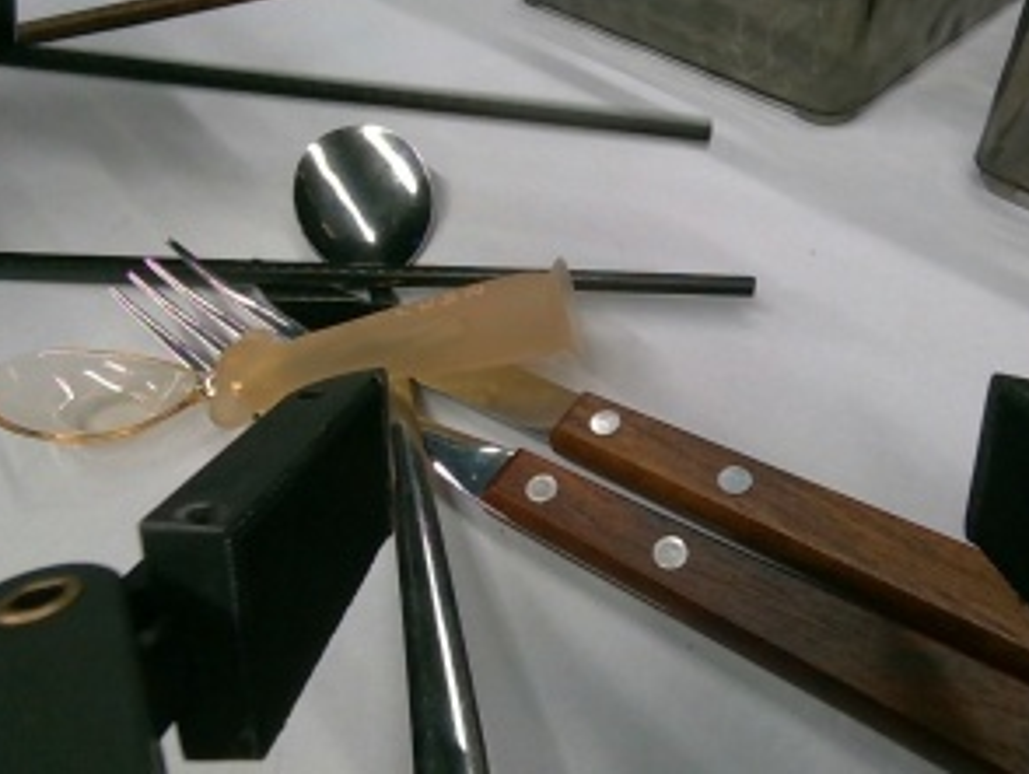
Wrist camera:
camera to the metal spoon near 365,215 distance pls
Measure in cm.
Maybe 20.0 centimetres.
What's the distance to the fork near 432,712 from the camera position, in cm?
It's about 11.8 centimetres away.
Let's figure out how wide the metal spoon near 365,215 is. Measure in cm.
About 3.6 centimetres, judging by the image.
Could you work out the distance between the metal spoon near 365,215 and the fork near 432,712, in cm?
Roughly 12.8 centimetres.
